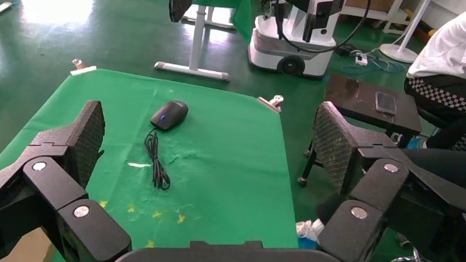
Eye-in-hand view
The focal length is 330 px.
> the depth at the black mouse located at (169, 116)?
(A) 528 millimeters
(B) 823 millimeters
B
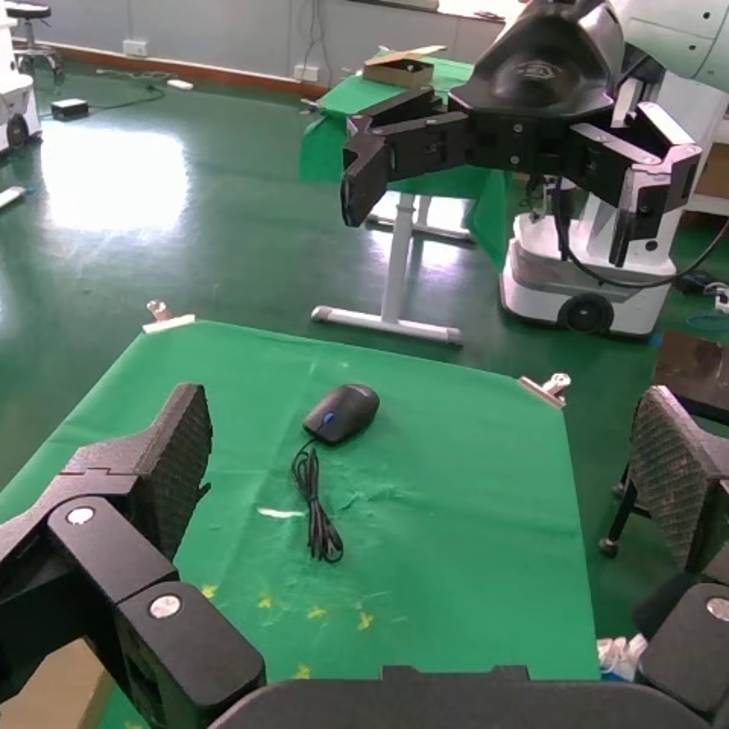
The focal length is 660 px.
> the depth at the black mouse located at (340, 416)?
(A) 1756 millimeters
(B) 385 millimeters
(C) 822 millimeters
C
